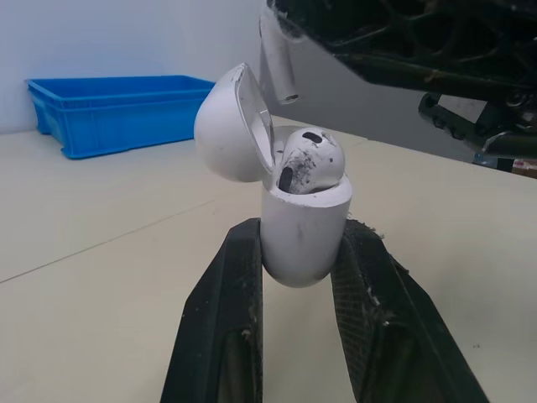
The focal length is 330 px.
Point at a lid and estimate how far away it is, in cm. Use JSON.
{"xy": [233, 136], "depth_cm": 6.5}
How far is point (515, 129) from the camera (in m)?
0.09
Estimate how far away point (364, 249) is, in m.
0.07
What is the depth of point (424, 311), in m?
0.06
